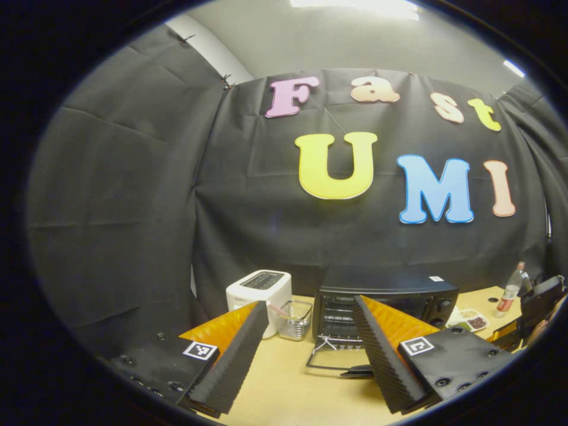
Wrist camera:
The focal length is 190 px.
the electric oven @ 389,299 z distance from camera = 328 millimeters.
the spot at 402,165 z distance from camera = 646 millimeters.
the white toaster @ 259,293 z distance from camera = 421 millimeters.
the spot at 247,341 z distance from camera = 88 millimeters.
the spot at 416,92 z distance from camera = 627 millimeters.
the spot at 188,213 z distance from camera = 806 millimeters.
